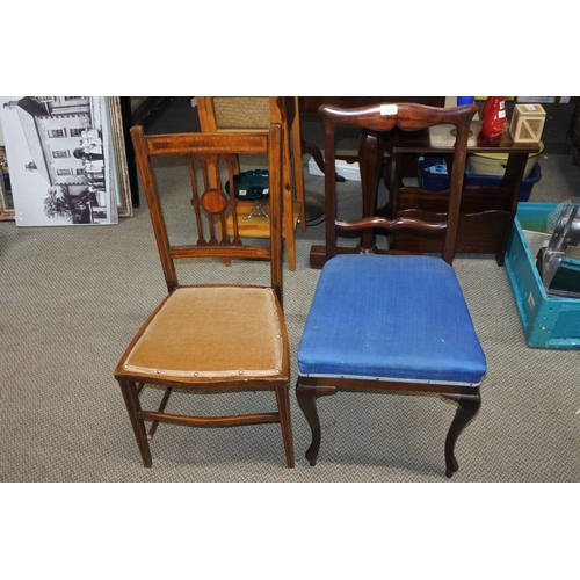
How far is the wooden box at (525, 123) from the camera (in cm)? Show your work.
Edge pixels: (527, 103), (527, 143)
Actual size ≈ 15.2 cm
Apparent size = 143 - 103 = 40 px
Focal length ≈ 550 px
Distance = focal length * actual size / apparent size = 550 * 15.2 / 40 = 209.0 cm
